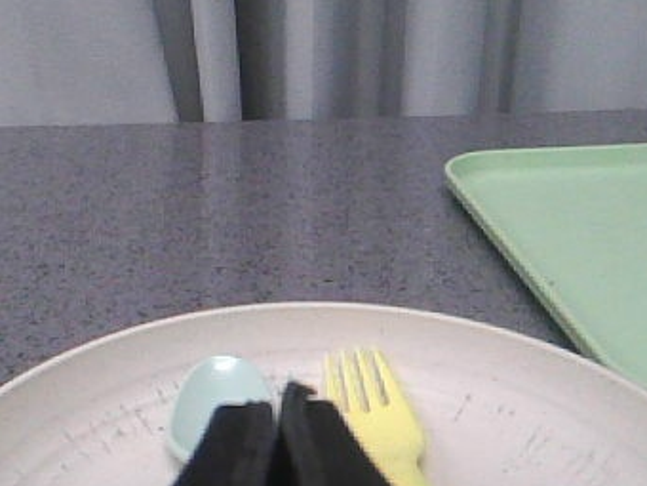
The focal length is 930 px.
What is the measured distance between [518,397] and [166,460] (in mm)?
106

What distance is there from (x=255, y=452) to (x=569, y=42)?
2.004 ft

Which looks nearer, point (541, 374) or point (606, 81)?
point (541, 374)

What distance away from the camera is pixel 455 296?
0.381m

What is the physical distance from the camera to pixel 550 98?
0.682m

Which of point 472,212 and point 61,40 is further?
point 61,40

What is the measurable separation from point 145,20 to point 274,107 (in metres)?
0.110

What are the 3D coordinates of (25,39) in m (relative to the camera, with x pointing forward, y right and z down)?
(0.604, -0.195, -0.133)

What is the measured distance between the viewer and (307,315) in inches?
12.04

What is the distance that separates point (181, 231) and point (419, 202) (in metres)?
0.125

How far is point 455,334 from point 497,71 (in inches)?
16.48

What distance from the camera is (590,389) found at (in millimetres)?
271

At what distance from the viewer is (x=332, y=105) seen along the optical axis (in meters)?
0.665

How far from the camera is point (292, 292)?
1.259 ft

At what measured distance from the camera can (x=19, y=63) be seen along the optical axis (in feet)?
2.000

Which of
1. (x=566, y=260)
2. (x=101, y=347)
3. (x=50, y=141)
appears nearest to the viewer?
(x=101, y=347)

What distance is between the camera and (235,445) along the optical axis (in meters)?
0.105

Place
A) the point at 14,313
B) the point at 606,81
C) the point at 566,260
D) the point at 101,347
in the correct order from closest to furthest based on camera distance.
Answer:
the point at 101,347, the point at 14,313, the point at 566,260, the point at 606,81

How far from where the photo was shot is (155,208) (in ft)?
1.555

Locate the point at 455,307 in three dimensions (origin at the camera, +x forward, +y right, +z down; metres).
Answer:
(0.372, 0.052, 0.026)

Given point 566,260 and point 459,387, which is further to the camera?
point 566,260

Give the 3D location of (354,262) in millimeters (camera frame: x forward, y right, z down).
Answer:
(413, 14, 8)

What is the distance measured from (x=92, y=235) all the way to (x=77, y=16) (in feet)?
0.732
